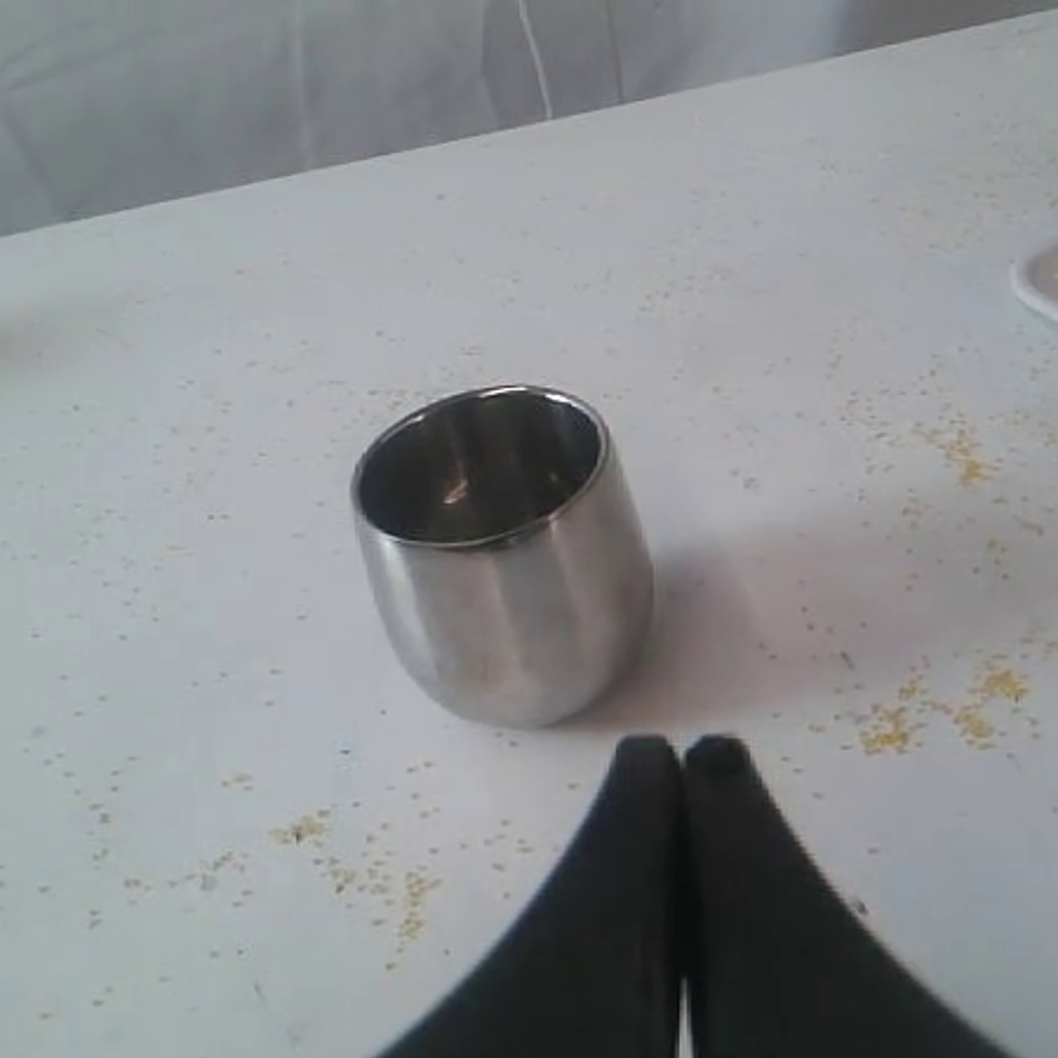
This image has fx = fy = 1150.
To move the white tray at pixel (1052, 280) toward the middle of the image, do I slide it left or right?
left
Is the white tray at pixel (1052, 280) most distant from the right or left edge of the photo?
left
